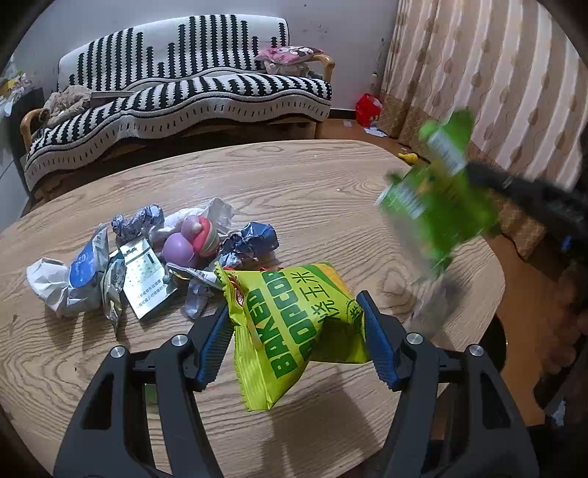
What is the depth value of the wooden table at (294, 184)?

0.367 m

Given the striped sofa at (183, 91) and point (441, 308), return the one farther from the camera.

the striped sofa at (183, 91)

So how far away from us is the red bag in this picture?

1.930 m

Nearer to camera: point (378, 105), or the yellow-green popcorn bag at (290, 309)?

the yellow-green popcorn bag at (290, 309)

